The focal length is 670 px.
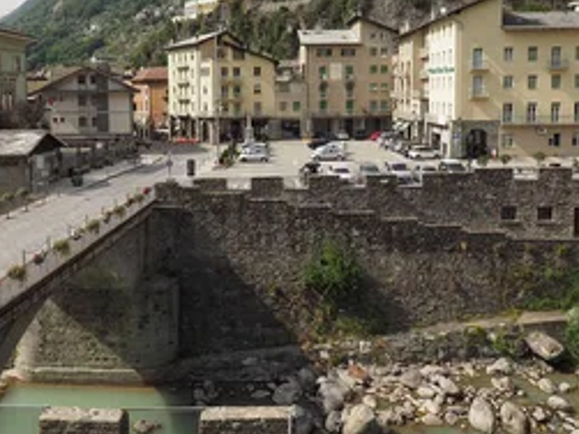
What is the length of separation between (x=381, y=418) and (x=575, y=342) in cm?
985

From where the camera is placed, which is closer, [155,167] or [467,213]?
[467,213]

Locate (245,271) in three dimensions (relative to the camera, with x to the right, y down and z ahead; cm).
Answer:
(-208, 236, 3157)

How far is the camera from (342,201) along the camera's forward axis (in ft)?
105

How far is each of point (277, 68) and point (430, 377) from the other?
53.5 m

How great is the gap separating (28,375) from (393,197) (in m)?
18.1

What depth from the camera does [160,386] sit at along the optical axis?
29378mm

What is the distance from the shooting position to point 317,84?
74.9 metres

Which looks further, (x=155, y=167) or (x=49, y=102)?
(x=49, y=102)

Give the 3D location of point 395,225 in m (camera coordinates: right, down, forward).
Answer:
(4.93, 0.23, 31.71)

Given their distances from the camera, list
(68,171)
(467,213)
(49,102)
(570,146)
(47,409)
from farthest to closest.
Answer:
1. (49,102)
2. (570,146)
3. (68,171)
4. (467,213)
5. (47,409)

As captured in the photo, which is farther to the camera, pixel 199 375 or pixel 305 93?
pixel 305 93

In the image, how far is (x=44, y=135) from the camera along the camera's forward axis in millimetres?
36982

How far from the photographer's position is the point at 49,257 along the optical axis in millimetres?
20094

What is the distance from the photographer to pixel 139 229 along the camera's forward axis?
2888 cm

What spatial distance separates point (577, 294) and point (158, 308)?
1948cm

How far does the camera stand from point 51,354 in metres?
29.3

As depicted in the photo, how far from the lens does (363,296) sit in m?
31.8

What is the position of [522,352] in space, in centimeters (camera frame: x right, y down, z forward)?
(1014, 571, 3046)

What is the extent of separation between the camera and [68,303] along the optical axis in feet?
94.5

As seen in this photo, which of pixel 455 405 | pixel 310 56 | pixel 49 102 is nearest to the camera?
pixel 455 405

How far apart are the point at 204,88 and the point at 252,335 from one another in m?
46.8

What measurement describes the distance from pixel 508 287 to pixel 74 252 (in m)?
20.7
